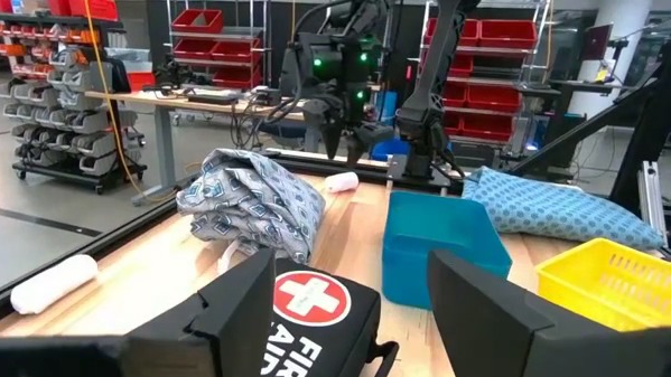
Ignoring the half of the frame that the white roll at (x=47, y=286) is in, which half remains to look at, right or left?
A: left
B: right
B
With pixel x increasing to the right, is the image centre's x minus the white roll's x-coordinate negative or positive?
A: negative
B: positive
B
